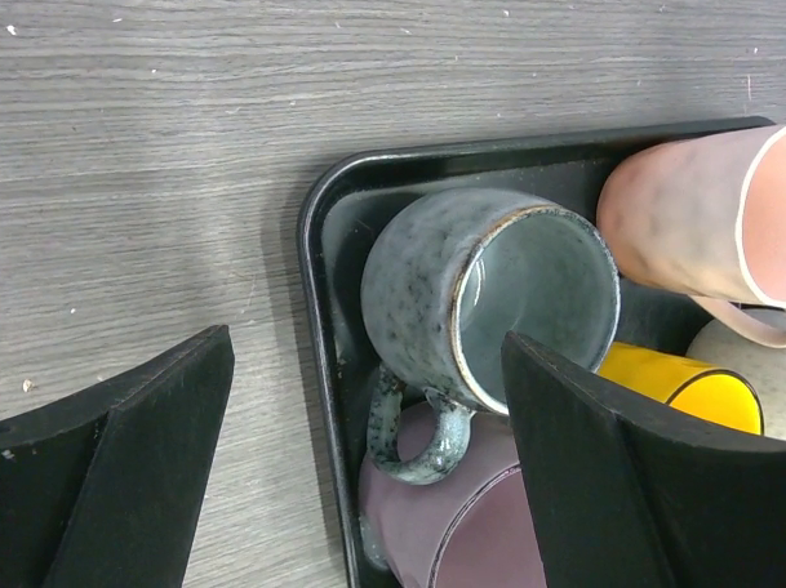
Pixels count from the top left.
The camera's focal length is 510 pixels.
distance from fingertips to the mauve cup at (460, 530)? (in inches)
3.5 in
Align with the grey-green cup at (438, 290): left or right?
right
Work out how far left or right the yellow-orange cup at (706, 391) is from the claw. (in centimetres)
right: 15.7 cm
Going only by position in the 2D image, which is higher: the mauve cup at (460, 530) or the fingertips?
the fingertips
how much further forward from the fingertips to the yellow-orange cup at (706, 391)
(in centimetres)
2.6 cm
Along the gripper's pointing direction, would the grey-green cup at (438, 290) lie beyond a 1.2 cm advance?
yep
